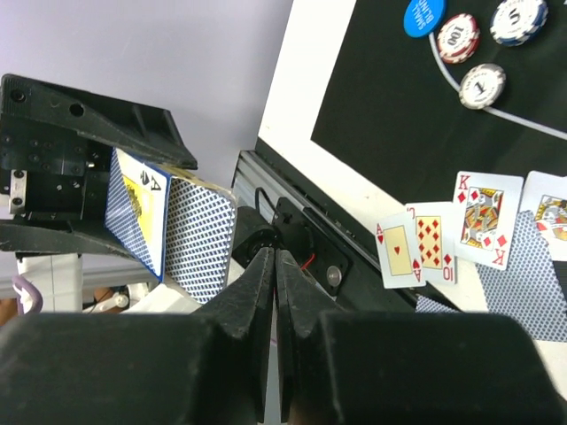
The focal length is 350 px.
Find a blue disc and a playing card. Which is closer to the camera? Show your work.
Blue disc: at (423, 13), depth ~ 38.6 cm
Playing card: at (485, 198), depth ~ 33.6 cm
Comparison: 33.6 < 38.6
Closer to the camera: playing card
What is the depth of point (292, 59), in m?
0.605
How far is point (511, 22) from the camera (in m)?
0.299
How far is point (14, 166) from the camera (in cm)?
22.7
